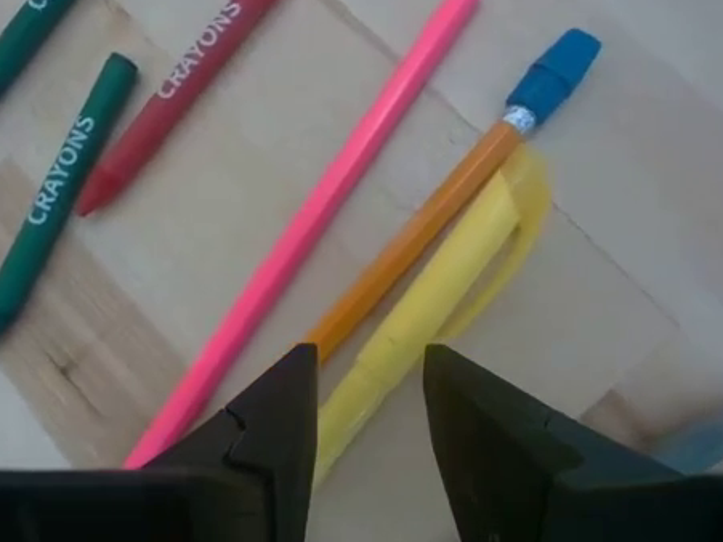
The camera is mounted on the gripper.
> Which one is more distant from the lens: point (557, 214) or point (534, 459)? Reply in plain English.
Point (557, 214) is more distant.
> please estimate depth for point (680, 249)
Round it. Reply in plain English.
Point (680, 249) sits about 5 inches away.
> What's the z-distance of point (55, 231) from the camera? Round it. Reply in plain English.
The depth is 5 inches.
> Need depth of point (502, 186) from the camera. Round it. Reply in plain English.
I'd estimate 5 inches.
